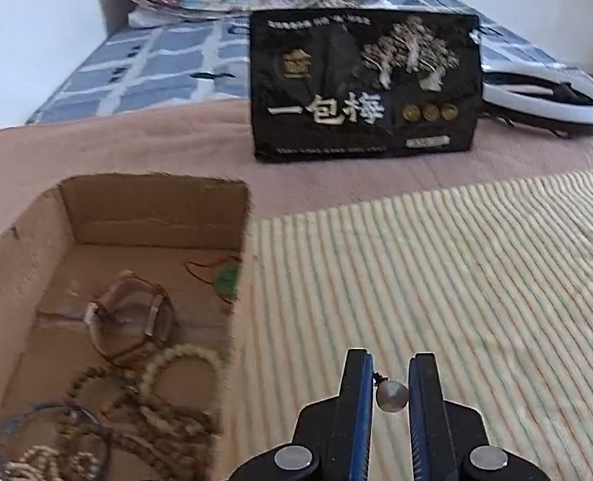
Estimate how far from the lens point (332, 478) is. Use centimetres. 7.5 centimetres
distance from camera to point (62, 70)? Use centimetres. 81.8 centimetres
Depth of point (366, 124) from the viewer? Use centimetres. 45.5 centimetres
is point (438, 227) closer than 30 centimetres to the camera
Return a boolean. false
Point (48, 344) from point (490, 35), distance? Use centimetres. 107.4 centimetres
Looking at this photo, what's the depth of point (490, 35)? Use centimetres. 97.2 centimetres
